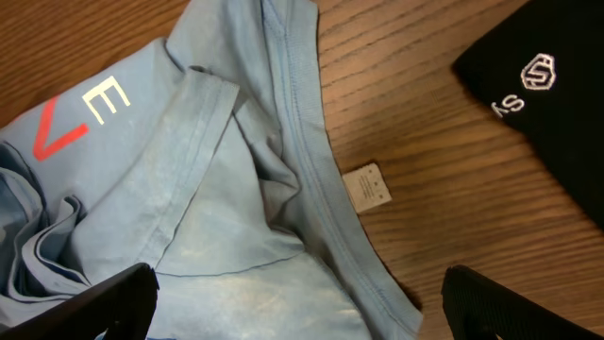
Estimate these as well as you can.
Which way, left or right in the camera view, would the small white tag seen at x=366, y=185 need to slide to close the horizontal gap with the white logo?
right
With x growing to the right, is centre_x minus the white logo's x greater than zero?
no
